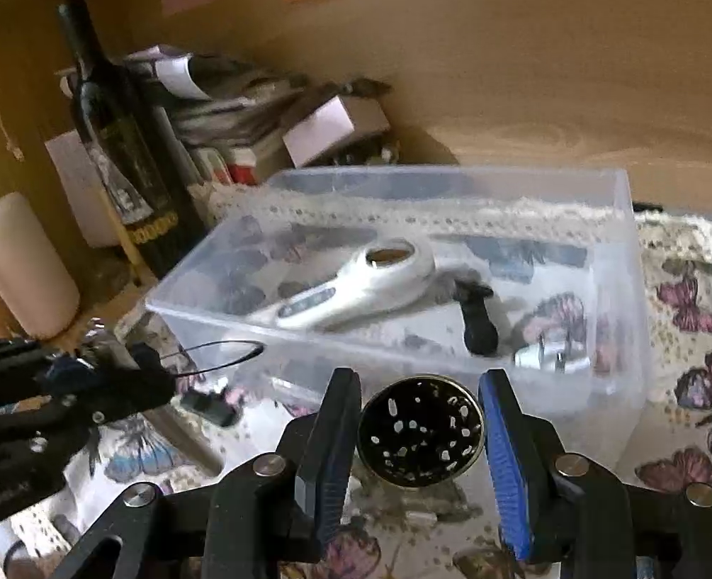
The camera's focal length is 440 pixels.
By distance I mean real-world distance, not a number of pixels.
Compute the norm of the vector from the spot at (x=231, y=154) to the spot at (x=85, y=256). 251 millimeters
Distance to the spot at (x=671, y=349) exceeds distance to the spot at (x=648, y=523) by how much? 145 millimeters
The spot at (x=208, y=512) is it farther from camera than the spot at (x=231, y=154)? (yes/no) no
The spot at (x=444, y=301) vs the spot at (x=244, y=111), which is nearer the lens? the spot at (x=444, y=301)
